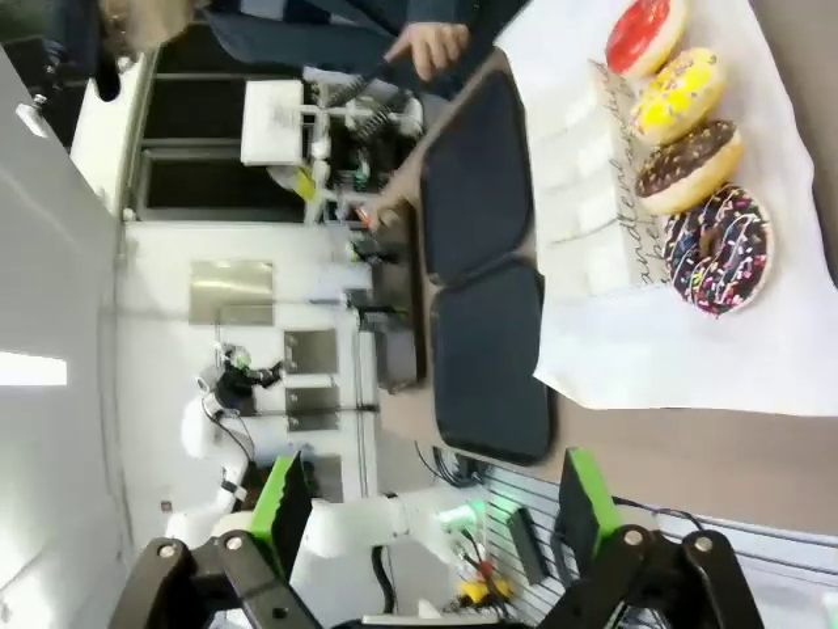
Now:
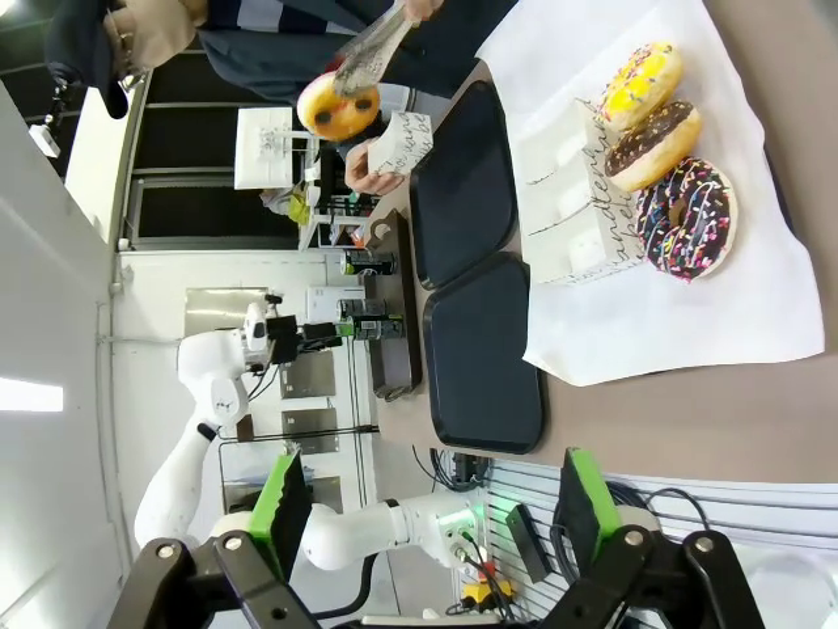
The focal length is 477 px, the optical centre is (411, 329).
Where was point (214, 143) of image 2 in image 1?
[222, 114]
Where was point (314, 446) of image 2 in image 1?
[316, 423]
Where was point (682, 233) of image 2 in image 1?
[714, 267]
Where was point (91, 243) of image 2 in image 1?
[96, 216]
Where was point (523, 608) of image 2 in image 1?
[519, 610]
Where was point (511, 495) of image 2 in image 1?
[512, 496]
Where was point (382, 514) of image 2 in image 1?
[382, 506]
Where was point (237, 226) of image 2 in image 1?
[244, 199]
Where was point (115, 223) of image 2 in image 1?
[120, 193]
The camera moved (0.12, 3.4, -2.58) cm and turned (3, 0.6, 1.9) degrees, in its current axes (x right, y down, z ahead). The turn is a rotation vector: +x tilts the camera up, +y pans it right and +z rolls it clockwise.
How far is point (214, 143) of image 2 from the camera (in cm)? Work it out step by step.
Same point in image 1: (222, 114)
Lens distortion: too large to triangulate
Estimated depth ≈ 374.9 cm
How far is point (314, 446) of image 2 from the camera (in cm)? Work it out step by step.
Same point in image 1: (316, 423)
Lens distortion: small
With the camera's turn undone = (316, 423) rotated by (-3, -0.6, -1.9) degrees = (313, 453)
Shift in y = 453 − 446 = 7 px, too small to triangulate
Estimated depth ≈ 382.4 cm
